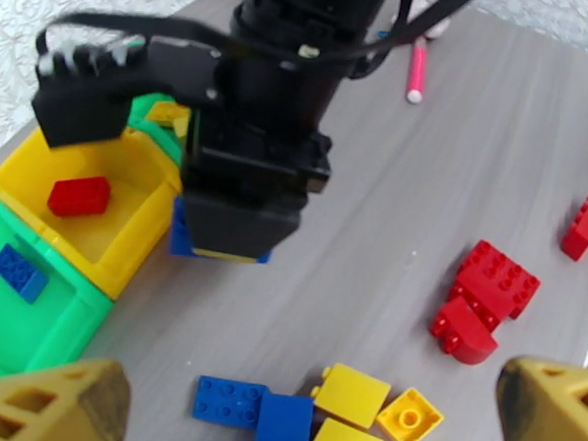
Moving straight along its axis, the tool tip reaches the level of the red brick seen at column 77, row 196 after 0.265 meters.
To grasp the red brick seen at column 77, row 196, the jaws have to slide left.
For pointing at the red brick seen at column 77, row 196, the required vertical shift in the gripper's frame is down.
